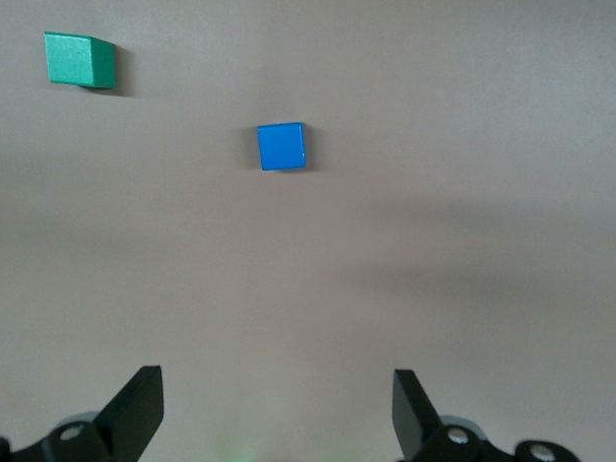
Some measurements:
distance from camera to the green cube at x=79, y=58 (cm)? Approximately 41.1 cm
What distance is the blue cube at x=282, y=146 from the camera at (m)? Approximately 0.441 m
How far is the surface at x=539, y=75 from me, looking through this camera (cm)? Approximately 45.8 cm
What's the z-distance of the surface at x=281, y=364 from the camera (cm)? Approximately 57.9 cm
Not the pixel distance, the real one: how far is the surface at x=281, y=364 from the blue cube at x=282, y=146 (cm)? Approximately 32.2 cm
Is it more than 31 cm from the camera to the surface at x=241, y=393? Yes
